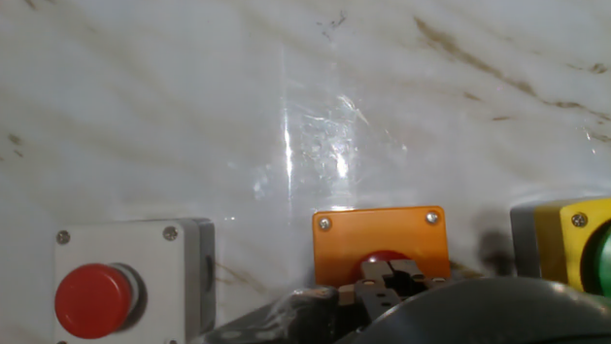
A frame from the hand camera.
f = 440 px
how far apart the surface at (x=395, y=60) and the red cap at (x=93, y=300)
[millimetres] Roughly is fine. Say it as you would aloud. Two hundred thirty-six millimetres.
Is the red cap at (x=93, y=300) further away from the camera than the surface at (x=505, y=209)? No.
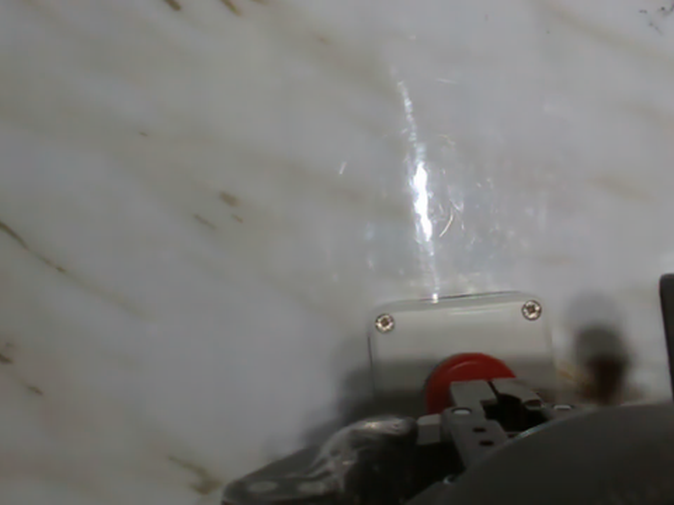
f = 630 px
how far apart the surface at (x=238, y=142) and the grey box at (x=462, y=334)
[millimetres] Roughly is fine. Say it as you would aloud. One hundred fifty-seven millimetres.
Is the surface at (x=127, y=258) further away from the camera than the grey box at (x=462, y=334)? Yes.
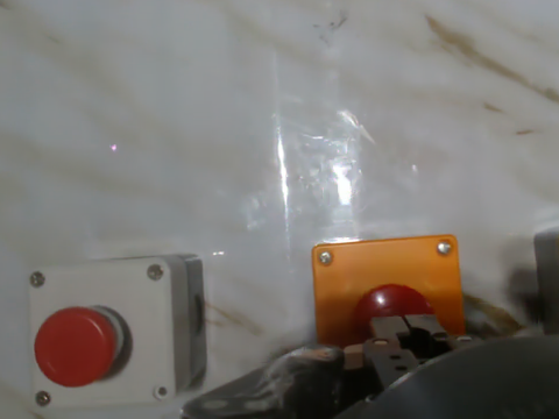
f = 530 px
how far apart the surface at (x=455, y=306) and the surface at (x=35, y=290)
[millimetres] Roughly is fine. Say it as you would aloud. Two hundred five millimetres.
Is the orange box at (x=387, y=258) further away from the camera than the marble-patterned sheet at (x=281, y=116)? No.
